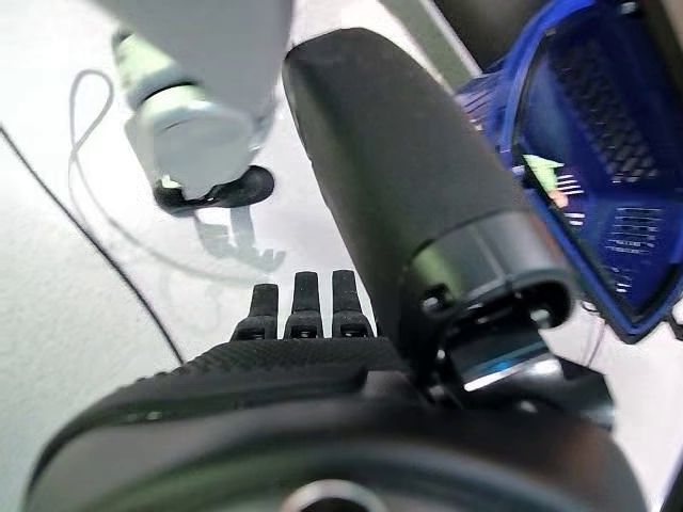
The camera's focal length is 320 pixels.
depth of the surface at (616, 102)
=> Roughly 46.0 centimetres.
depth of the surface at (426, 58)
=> Approximately 55.7 centimetres.
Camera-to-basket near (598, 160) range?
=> I'd estimate 54.0 centimetres.
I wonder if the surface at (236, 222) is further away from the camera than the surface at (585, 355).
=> No
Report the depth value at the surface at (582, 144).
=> Approximately 53.3 centimetres.
